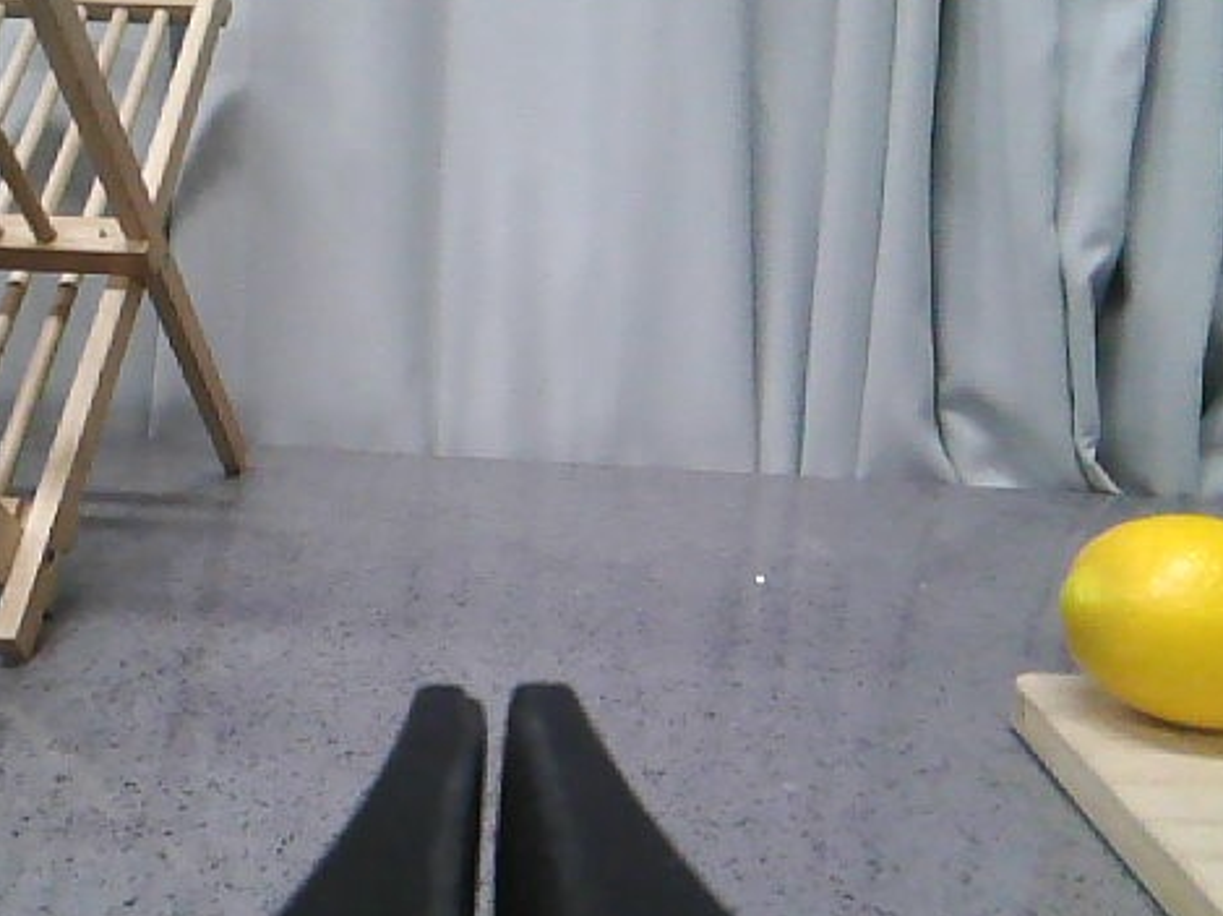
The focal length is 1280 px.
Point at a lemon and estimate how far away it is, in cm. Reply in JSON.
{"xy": [1193, 611], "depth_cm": 37.0}
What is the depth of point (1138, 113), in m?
0.70
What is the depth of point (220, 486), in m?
0.70
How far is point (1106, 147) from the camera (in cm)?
70.2
